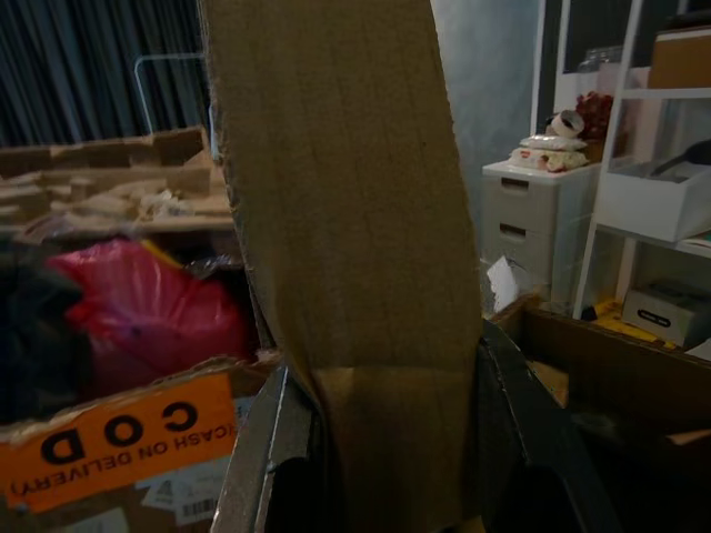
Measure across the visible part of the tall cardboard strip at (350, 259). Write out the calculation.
Actual size ≈ 4.0 cm
Opposite edges: (251, 278), (473, 237)
Size in pixels = √((473 − 251)² + (278 − 237)²) = 226 px
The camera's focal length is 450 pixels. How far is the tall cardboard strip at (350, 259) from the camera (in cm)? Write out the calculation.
Distance from the camera = focal length × actual size / size in pixels = 450 × 4.0 / 226 = 8.0 cm
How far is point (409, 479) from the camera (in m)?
0.08
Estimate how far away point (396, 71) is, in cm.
7.9
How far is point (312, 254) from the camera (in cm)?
7.5
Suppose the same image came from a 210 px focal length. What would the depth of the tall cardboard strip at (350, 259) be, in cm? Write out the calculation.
Distance from the camera = focal length × actual size / size in pixels = 210 × 4.0 / 226 = 3.7 cm
